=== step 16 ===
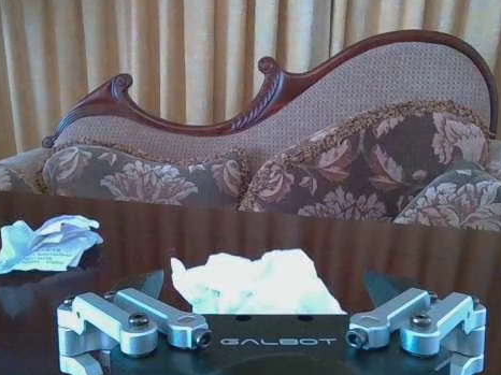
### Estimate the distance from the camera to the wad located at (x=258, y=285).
roughly 0.23 metres

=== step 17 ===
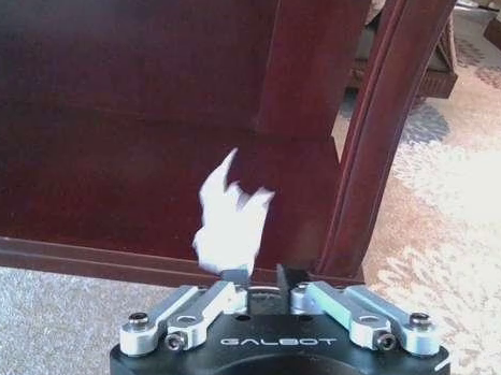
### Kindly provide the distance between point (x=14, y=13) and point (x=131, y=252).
roughly 0.57 metres

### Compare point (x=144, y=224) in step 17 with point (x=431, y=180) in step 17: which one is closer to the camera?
point (x=144, y=224) in step 17

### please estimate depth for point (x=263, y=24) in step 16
roughly 1.95 metres

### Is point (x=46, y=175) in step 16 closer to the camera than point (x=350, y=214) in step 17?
no

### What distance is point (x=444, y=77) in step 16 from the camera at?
roughly 1.40 metres

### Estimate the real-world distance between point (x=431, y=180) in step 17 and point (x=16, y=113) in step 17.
roughly 1.01 metres

